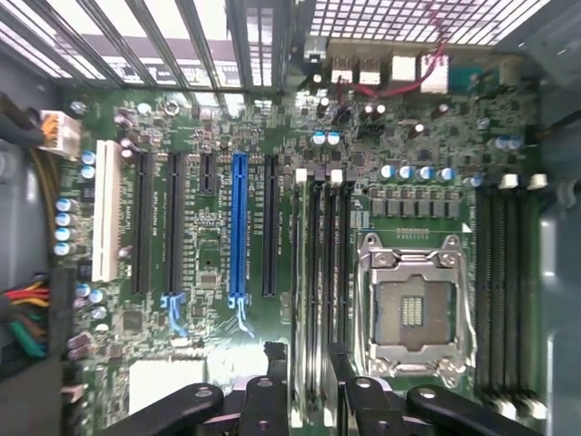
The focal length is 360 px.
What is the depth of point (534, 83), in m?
0.254
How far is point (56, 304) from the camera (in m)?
0.209
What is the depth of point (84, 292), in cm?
22.2
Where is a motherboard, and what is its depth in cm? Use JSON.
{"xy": [310, 222], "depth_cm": 23.9}
